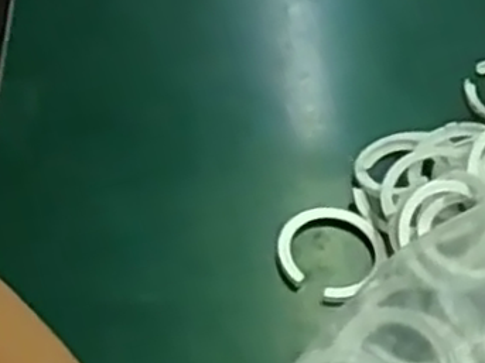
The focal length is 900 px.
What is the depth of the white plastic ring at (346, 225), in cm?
43.2
